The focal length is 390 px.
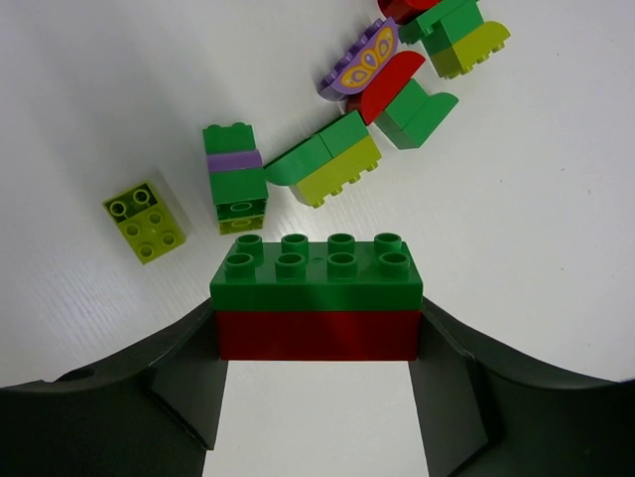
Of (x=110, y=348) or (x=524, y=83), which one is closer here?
(x=110, y=348)

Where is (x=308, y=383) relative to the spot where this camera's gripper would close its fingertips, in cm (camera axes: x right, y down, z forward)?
(-1.1, 9.6, 17.9)

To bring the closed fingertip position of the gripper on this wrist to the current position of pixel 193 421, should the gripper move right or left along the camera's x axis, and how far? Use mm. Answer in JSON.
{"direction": "left", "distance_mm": 30}

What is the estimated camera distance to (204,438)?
0.353 ft

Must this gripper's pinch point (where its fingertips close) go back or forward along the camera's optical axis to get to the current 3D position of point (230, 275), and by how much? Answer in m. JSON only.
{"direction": "back", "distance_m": 0.030}

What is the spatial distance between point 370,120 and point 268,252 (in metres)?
0.17

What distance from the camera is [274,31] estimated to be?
0.27 meters

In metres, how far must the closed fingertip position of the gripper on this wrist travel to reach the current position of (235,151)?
0.13

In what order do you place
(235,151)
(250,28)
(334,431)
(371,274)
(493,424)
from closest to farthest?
1. (493,424)
2. (371,274)
3. (235,151)
4. (250,28)
5. (334,431)

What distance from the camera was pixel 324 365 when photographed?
330 mm

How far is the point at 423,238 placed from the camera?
333mm

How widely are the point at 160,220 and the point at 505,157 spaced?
0.942 ft

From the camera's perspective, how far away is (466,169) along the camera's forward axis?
1.093ft

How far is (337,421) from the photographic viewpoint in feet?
1.13

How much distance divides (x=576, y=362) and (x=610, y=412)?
448 millimetres

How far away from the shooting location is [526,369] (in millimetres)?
75

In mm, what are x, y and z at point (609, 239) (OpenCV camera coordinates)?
(291, -4, 394)

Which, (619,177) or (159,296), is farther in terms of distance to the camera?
(619,177)

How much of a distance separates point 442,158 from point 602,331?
27.6cm

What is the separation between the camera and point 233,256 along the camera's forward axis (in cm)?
12.6

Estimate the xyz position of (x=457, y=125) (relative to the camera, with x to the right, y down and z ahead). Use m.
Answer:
(0.111, -0.098, 0.324)

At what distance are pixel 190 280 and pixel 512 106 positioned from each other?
30.3 cm

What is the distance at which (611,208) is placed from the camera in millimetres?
386

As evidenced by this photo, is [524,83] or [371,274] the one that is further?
[524,83]

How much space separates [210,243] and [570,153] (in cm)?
33.2

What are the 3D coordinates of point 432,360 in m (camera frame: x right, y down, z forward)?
(0.030, 0.032, 0.108)

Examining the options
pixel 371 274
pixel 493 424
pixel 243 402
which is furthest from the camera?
pixel 243 402
